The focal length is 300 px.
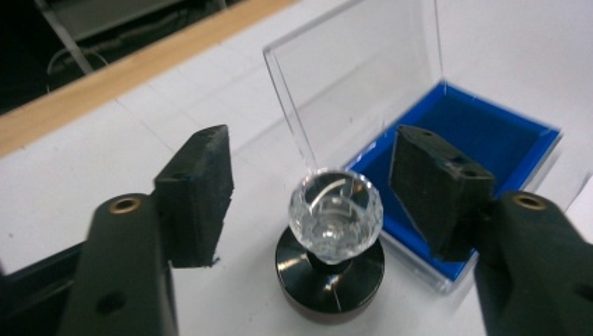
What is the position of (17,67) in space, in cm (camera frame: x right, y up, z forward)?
(-111.6, 40.1, 120.5)

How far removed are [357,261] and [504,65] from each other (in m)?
0.24

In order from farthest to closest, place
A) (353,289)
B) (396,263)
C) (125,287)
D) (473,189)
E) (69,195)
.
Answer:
(69,195)
(396,263)
(353,289)
(473,189)
(125,287)

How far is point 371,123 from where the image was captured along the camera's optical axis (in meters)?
0.23

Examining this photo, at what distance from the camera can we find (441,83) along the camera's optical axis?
23.1cm

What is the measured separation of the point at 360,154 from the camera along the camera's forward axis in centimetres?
19.3

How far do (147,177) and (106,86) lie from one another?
169mm

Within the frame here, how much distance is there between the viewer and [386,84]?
0.855ft

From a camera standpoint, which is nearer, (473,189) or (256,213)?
(473,189)

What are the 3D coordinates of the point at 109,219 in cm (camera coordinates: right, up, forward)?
(-4.2, -1.1, 6.8)

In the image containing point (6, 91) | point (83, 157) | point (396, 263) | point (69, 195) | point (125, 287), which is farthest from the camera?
point (6, 91)

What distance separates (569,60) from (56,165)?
1.418 feet

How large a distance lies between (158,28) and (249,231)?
6.121 ft

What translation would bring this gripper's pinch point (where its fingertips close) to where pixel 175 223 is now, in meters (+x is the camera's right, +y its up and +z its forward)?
(-0.035, -0.018, -0.033)

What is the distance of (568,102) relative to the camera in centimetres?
23.2

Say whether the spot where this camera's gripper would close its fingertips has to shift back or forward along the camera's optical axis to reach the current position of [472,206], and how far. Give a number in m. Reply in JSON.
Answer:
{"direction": "back", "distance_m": 0.029}

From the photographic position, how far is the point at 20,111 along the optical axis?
0.999ft

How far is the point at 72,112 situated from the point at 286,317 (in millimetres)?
288

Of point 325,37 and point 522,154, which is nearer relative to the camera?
point 522,154

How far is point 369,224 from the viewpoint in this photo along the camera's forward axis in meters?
0.11

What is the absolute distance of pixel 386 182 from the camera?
0.18 meters

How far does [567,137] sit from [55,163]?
1.230 ft

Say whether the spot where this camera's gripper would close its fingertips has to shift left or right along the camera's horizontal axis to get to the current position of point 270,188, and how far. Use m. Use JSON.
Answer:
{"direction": "left", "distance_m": 0.022}

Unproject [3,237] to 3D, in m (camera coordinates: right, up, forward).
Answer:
(-0.187, -0.044, 0.192)

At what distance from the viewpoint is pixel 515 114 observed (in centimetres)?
20.7

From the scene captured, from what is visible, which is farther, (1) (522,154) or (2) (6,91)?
(2) (6,91)

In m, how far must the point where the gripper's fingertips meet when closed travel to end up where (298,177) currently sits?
0.10
